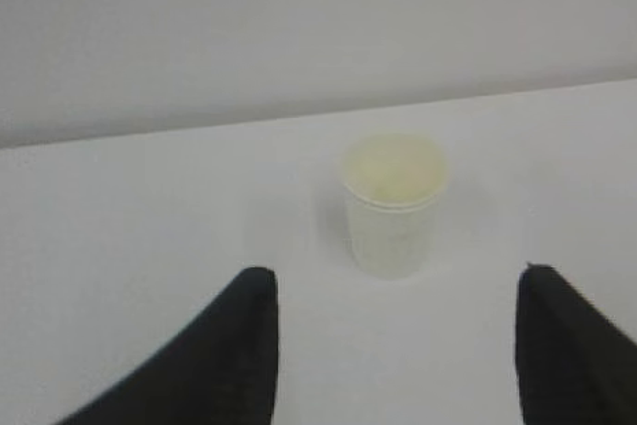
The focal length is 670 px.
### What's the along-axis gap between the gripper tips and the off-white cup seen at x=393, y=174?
33.3 centimetres

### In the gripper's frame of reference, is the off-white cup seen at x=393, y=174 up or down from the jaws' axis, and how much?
down: 12.1 centimetres

